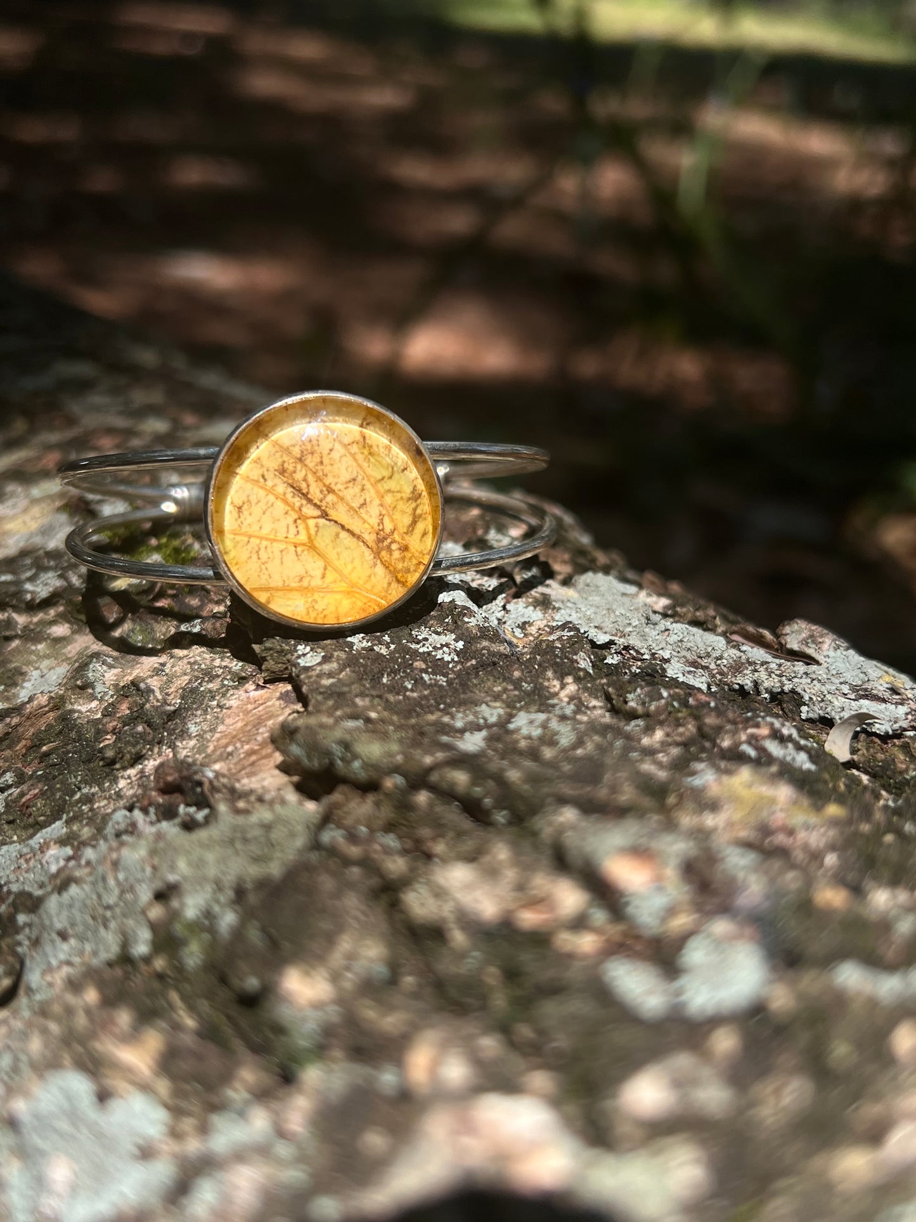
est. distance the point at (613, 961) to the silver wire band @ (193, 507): 10 cm
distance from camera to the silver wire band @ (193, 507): 19 cm
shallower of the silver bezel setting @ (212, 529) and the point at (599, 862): the point at (599, 862)
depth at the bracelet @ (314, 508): 16 cm
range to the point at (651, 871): 13 cm
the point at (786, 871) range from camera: 13 cm
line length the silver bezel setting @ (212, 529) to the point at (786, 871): 8 cm
